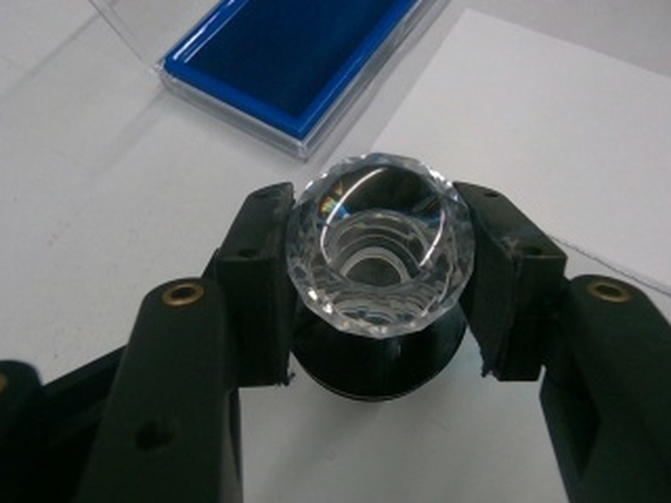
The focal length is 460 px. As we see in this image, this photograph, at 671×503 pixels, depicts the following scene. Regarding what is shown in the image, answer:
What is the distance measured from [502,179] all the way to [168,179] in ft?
0.49

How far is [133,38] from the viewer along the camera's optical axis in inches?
9.81

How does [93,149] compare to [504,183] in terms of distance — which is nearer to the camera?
[504,183]

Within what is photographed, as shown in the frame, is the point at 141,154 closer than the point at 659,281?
No

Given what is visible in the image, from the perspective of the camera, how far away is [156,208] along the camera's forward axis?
0.20 meters

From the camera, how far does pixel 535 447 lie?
0.509 feet

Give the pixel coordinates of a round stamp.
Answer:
(382, 246)

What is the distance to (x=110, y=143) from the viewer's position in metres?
0.22

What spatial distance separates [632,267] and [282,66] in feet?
0.57

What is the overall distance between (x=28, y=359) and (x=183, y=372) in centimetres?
15.9

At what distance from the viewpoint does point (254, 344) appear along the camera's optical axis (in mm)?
84

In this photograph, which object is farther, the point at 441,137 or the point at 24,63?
the point at 24,63

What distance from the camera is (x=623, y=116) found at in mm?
204

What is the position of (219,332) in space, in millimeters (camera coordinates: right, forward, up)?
(-17, 69, -12)

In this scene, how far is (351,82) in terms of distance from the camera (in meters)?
0.21

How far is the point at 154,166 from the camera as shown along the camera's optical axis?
214 mm

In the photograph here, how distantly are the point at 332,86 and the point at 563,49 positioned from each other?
11.9 cm

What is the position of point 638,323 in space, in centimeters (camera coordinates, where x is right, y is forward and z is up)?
(4.6, 6.7, -1.1)
